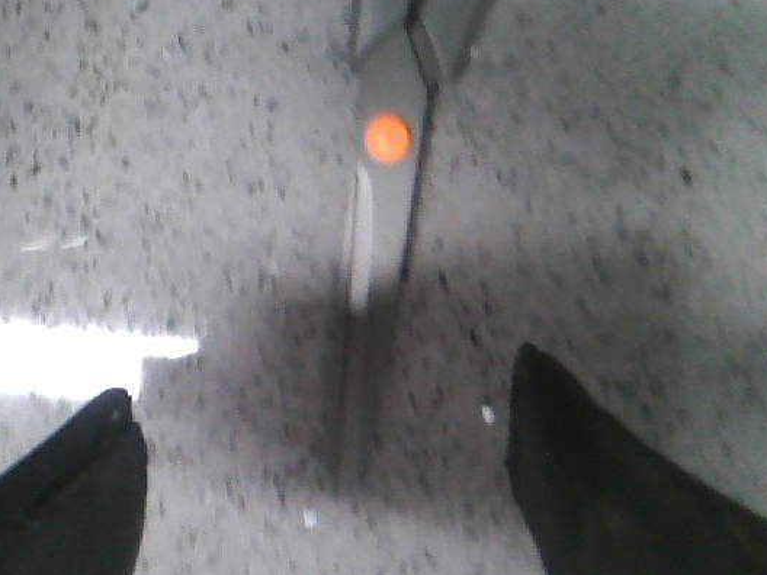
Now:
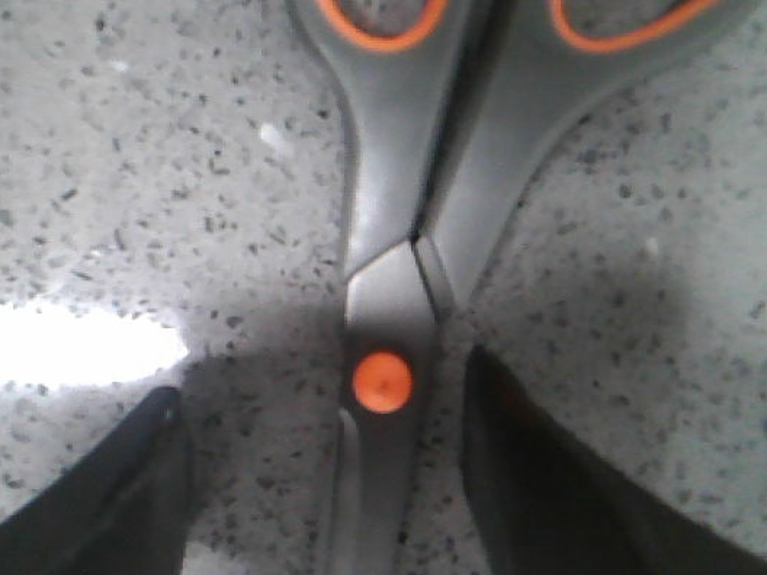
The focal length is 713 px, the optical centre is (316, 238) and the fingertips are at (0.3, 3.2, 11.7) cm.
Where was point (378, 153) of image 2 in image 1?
out of view
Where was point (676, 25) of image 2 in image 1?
out of view
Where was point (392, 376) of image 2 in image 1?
[395, 133]
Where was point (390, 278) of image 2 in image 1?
[390, 58]
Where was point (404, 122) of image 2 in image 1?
out of view
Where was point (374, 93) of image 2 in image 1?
out of view
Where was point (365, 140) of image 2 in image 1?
out of view
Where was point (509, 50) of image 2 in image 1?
out of view
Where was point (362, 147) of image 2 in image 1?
out of view
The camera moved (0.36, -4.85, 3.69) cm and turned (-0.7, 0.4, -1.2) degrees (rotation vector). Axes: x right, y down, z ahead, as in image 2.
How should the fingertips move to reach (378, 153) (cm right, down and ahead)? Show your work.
Match in image 1: out of view, so can't triangulate
Depth by eye ~ 11.8 cm
Right of the camera = (x - centre x) * depth / focal length = (378 - 316) * 11.8 / 713 = 1.0 cm
Down from the camera = (y - centre y) * depth / focal length = (153 - 238) * 11.8 / 713 = -1.4 cm
From the fingertips = (right, down, depth) - fingertips = (1.0, -1.4, 11.8) - (0.3, 3.2, 11.7) = (0.7, -4.6, 0.1) cm
Between the fingers? no
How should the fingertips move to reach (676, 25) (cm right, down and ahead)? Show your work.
Match in image 1: out of view, so can't triangulate
Depth by eye ~ 11.6 cm
Right of the camera = (x - centre x) * depth / focal length = (676 - 316) * 11.6 / 713 = 5.9 cm
Down from the camera = (y - centre y) * depth / focal length = (25 - 238) * 11.6 / 713 = -3.5 cm
From the fingertips = (right, down, depth) - fingertips = (5.9, -3.5, 11.6) - (0.3, 3.2, 11.7) = (5.6, -6.7, -0.1) cm
Between the fingers? no
